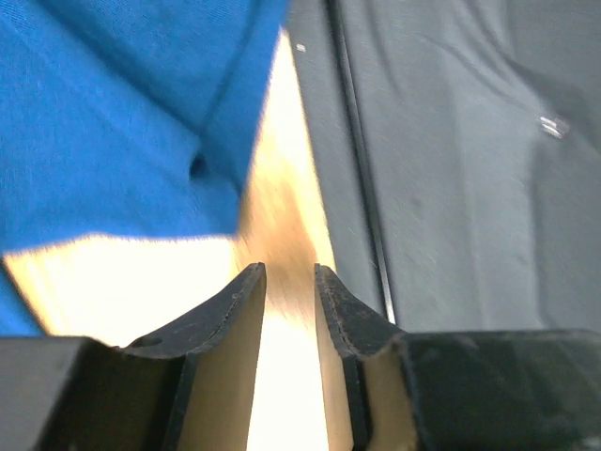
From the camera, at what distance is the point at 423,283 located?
0.17m

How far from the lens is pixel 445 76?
5.80 inches

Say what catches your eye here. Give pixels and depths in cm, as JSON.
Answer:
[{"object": "shirt", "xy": [122, 122], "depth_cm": 14.6}, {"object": "dark metal rail", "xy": [358, 140], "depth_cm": 15.3}]

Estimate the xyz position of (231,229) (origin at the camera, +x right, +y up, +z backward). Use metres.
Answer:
(-0.030, 0.000, -0.156)

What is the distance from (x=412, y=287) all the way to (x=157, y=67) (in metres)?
0.14

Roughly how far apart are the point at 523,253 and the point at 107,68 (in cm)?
19.1

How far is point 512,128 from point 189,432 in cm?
15.9

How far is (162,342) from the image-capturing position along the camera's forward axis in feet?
0.24

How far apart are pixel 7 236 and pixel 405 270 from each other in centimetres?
17.4

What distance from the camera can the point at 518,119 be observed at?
151 mm

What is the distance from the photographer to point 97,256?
161 millimetres

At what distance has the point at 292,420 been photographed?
180 mm

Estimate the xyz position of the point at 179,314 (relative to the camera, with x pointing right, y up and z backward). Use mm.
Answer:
(-56, -38, -167)

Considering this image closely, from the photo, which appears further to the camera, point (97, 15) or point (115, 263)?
point (115, 263)

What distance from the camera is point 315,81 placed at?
0.482 ft

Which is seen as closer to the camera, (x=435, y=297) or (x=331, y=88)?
(x=331, y=88)

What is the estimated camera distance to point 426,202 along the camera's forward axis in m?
0.16

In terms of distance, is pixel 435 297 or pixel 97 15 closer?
pixel 97 15
